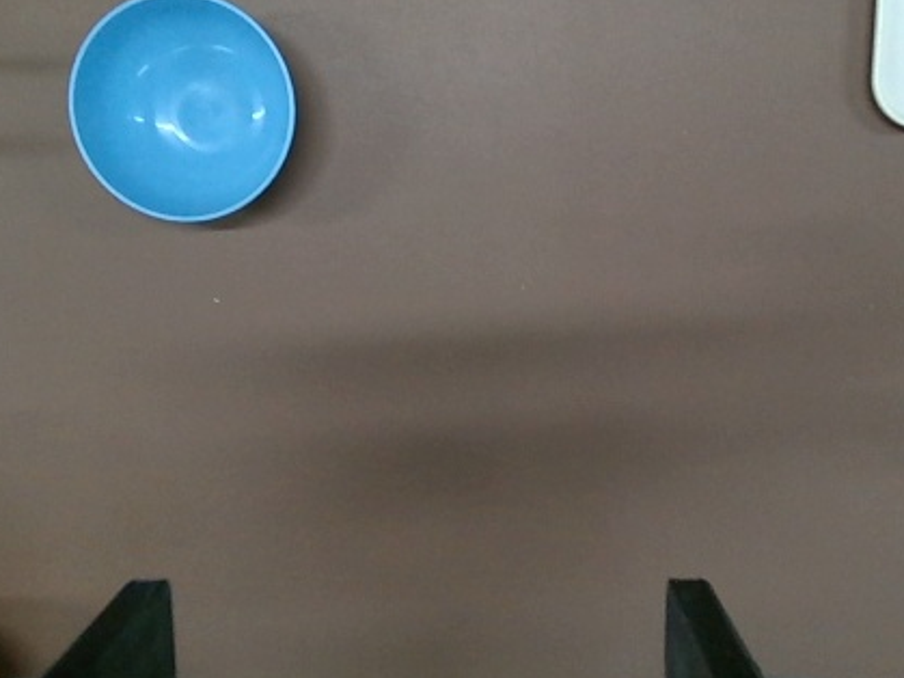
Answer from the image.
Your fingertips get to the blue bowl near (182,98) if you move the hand 17 centimetres to the left, 15 centimetres up and 37 centimetres forward.
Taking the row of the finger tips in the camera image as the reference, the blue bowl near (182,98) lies above it.
